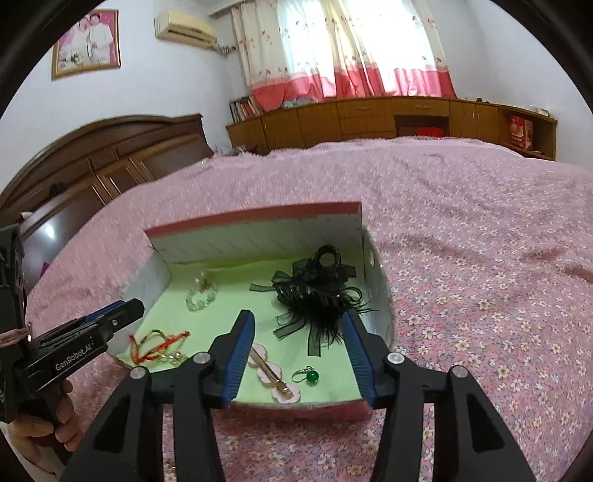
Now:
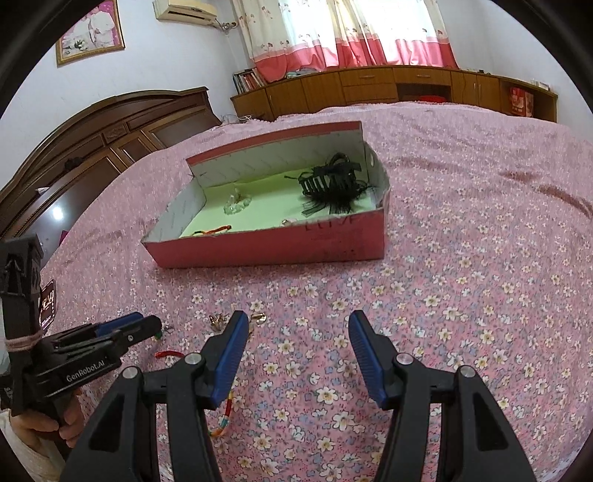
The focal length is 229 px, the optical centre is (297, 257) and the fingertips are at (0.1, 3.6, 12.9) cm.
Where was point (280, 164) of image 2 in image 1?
[252, 248]
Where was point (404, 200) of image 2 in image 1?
[409, 320]
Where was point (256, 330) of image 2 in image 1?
out of view
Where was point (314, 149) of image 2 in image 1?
[295, 236]
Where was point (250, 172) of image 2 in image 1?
[217, 254]
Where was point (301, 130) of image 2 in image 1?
[277, 211]
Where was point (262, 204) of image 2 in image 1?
[229, 303]
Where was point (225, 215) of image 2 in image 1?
[187, 310]
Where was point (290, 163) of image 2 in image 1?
[265, 250]
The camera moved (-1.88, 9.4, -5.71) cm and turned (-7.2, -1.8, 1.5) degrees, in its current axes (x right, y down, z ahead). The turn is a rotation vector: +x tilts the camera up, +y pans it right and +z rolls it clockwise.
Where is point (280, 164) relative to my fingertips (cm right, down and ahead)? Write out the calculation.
In image 1: (252, 248)
Lens distortion: too large to triangulate
Depth ≈ 30.5 cm
Right of the camera ≈ -2.5 cm
Down from the camera ≈ -13.3 cm
From the fingertips = (right, down, depth) − fingertips = (-2.5, -13.3, 30.5) − (0.1, 3.6, 12.9) = (-2.6, -16.9, 17.6) cm
Between the fingers? no
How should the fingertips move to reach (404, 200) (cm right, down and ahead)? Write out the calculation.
In image 1: (409, 320)
Lens distortion: too large to triangulate
Depth ≈ 23.3 cm
Right of the camera ≈ 12.1 cm
Down from the camera ≈ -6.5 cm
From the fingertips = (right, down, depth) − fingertips = (12.1, -6.5, 23.3) − (0.1, 3.6, 12.9) = (12.0, -10.1, 10.4) cm
Between the fingers? no
